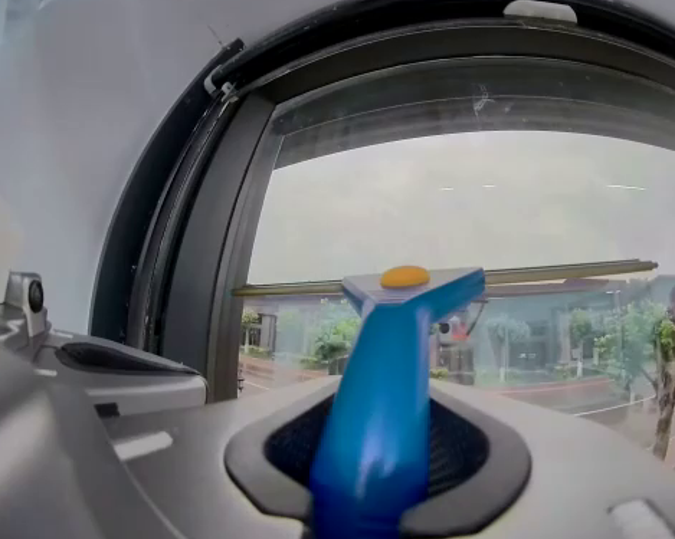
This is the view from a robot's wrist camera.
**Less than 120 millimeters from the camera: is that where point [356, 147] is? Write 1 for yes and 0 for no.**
0

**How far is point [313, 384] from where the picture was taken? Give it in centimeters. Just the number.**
9.6

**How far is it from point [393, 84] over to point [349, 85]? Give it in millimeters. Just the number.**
67

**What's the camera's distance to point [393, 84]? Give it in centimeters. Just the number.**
23.0

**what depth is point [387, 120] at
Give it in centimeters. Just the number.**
22.5

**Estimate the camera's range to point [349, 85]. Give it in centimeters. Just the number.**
26.0

